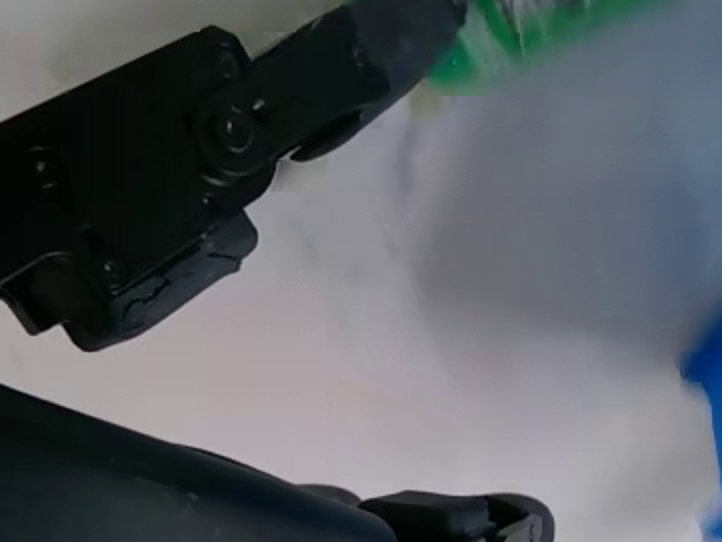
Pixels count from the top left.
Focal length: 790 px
Input: How much distance separates the camera from the surface at column 535, row 127?
Output: 247 mm
Input: Going by depth from the camera, is the surface at column 569, row 73 the nearer one relative to the surface at column 713, row 319?
Output: yes
Input: So how far away from us is the surface at column 715, row 141 in this picture?
Output: 242 mm
Input: Range to the surface at column 205, row 1?
Output: 239 mm
Input: What distance separates the surface at column 497, row 101 from the camera?
Output: 243 mm
Input: I want to know how far the surface at column 693, row 273 is from the camera.
Output: 278 mm
